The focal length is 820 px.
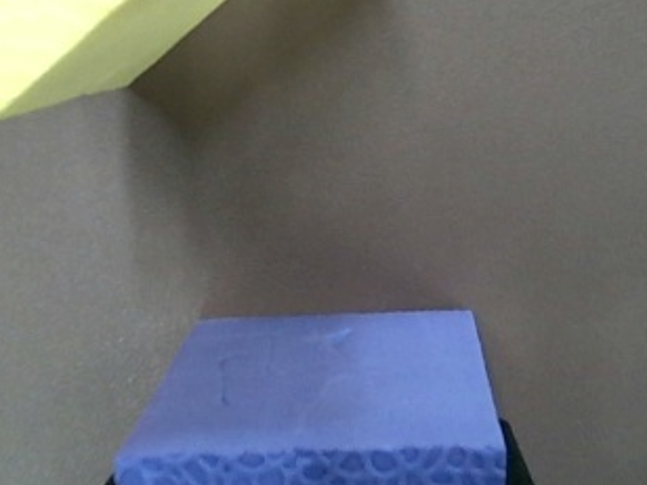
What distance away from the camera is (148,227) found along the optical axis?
0.590 feet

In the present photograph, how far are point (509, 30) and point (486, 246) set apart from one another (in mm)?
47

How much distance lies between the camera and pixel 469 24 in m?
0.163

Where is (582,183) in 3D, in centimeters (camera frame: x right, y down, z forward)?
(5.6, -1.3, 17.1)

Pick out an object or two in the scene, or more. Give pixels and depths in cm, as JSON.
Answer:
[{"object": "purple cube", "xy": [318, 483], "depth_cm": 12.4}]

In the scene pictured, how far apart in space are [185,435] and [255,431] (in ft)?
0.035

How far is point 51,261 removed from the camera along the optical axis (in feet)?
0.599

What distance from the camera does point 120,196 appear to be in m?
0.178

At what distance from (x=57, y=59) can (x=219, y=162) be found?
0.069 meters

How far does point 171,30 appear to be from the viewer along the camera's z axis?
0.151 m

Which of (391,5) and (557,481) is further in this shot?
(557,481)

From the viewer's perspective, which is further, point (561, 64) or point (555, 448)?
point (555, 448)

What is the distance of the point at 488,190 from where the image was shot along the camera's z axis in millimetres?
173

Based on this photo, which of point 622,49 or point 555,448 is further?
point 555,448

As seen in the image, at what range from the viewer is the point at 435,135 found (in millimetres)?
170

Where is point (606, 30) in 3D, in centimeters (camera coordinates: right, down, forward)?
(5.9, -4.4, 16.2)

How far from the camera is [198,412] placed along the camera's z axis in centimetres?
13.8

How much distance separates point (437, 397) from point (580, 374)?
0.061 m
